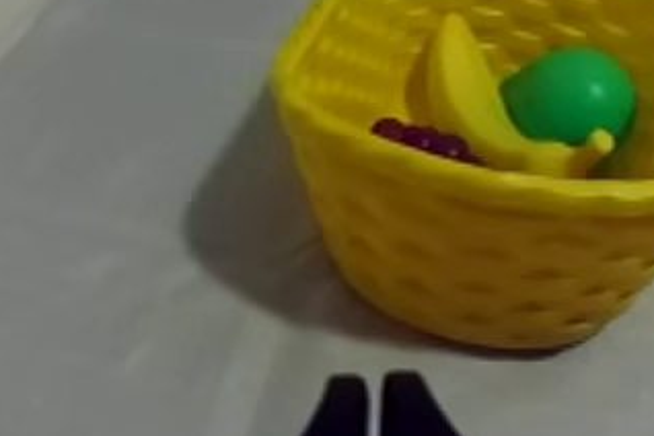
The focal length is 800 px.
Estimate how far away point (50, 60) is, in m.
0.534
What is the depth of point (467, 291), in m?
0.319
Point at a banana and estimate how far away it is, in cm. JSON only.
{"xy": [463, 89], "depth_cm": 42.9}
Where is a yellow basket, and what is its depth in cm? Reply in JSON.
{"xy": [502, 258], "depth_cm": 30.1}
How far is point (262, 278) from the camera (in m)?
0.381
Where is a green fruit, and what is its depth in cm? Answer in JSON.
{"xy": [568, 95], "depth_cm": 41.2}
